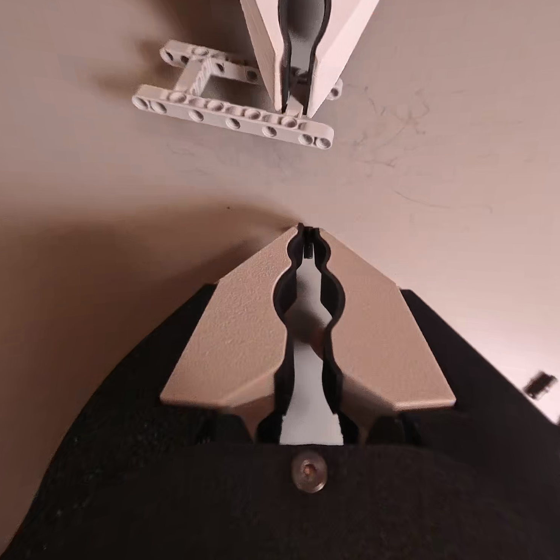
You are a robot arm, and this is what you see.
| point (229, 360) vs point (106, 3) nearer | point (229, 360) |
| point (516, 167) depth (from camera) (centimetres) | 15.7 |
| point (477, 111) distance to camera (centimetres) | 15.8 |
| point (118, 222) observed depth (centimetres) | 16.0 |
